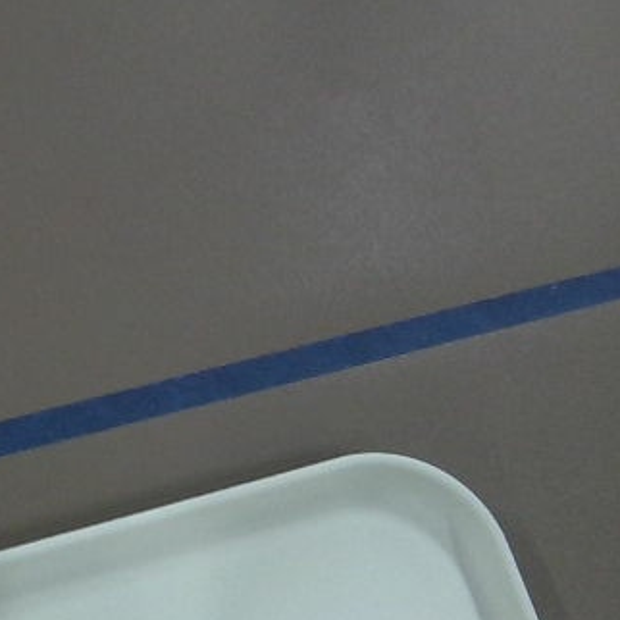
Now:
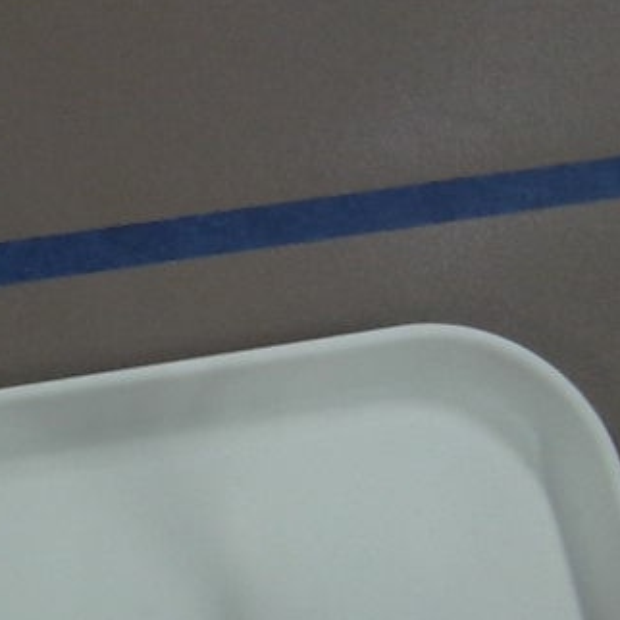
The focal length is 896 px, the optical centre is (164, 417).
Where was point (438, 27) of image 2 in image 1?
[342, 209]
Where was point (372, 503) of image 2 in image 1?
[332, 592]
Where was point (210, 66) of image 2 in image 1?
[171, 256]
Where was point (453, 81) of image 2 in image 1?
[358, 252]
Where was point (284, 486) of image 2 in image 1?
[264, 586]
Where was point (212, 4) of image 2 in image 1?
[167, 206]
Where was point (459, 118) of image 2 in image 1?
[365, 281]
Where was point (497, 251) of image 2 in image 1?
[405, 384]
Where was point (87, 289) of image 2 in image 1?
[97, 446]
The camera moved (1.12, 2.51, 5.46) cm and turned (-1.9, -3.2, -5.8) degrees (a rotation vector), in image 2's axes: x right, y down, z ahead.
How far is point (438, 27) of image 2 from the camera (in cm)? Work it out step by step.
Match in image 1: (342, 209)
Lens distortion: small
With the camera's turn undone = (342, 209) rotated by (1.9, 3.2, 5.8) degrees = (418, 197)
Shift in y = 197 - 27 = 170 px
Pixels from centre = 197 - 417 = -220 px
Depth = (focal length × move down - pixels from centre × move ahead) / shift = (896 × 2.51 - (-220) × 5.46) / 170 = (2248.96 - (-1201.2)) / 170 = 3450.16 / 170 = 20.3 cm
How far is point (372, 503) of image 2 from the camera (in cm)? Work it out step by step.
Match in image 1: (332, 592)
Lens distortion: small
With the camera's turn undone = (332, 592) rotated by (1.9, 3.2, 5.8) degrees = (366, 582)
Shift in y = 582 - 503 = 79 px
Pixels from centre = 582 - 417 = 165 px
Depth = (focal length × move down - pixels from centre × move ahead) / shift = (896 × 2.51 - 165 × 5.46) / 79 = (2248.96 - 900.9) / 79 = 1348.06 / 79 = 17.1 cm
